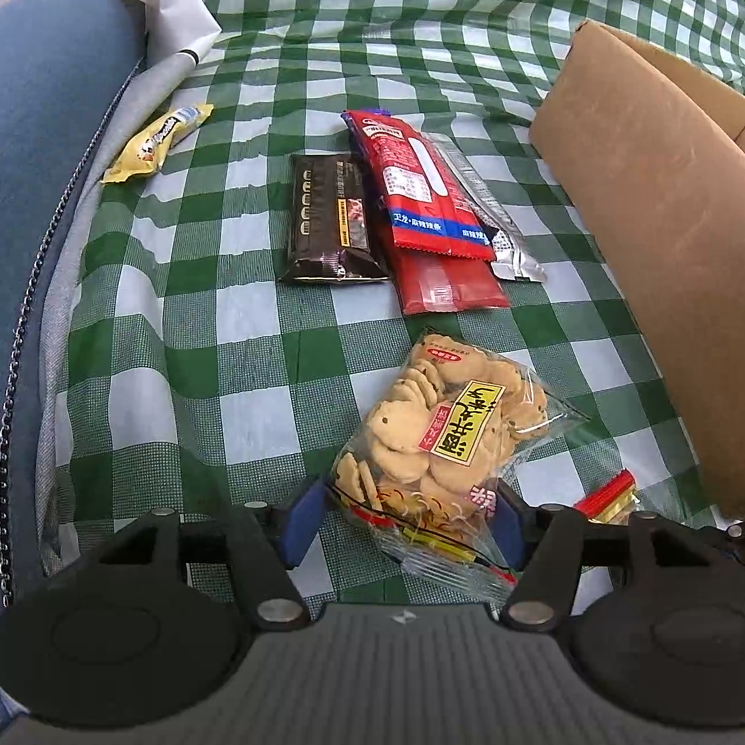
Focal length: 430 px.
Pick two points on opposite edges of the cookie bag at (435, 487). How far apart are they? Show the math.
Actual span ≈ 9.0 cm
Opposite edges: (399, 559), (502, 356)
Span in pixels = √((502 − 399)² + (559 − 356)²) = 228 px
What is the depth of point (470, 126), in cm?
31.5
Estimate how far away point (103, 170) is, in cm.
20.3
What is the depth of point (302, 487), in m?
0.13
